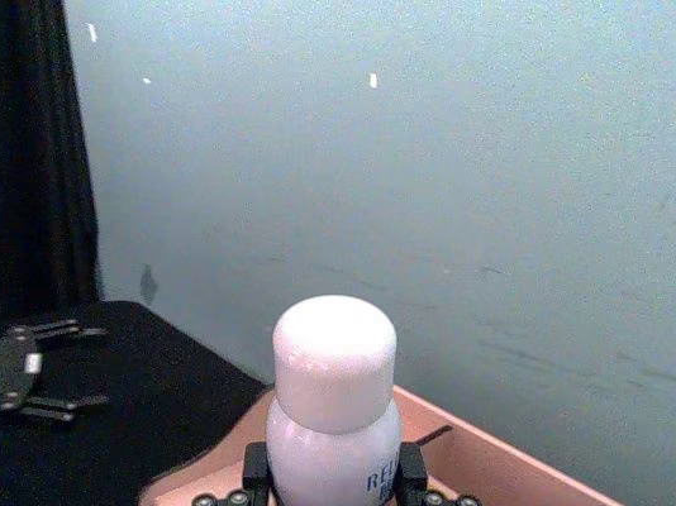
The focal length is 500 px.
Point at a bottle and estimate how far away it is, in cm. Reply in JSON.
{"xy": [333, 418], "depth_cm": 12.4}
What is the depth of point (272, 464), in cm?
14.2
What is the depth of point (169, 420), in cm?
56.7
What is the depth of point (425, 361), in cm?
46.0
